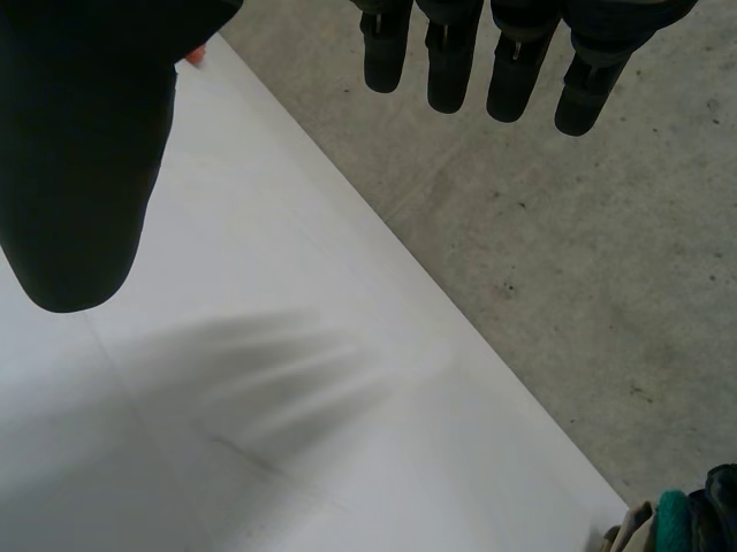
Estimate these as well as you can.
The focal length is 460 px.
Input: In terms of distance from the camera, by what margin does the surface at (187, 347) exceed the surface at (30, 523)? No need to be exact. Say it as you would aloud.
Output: Nine centimetres
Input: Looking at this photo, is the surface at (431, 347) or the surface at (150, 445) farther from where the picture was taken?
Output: The surface at (431, 347)
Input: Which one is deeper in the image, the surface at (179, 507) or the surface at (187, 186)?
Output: The surface at (187, 186)
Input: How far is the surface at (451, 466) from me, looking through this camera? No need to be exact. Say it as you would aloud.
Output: Thirty-two centimetres
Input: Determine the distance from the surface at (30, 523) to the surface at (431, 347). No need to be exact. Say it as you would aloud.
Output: Thirty-seven centimetres
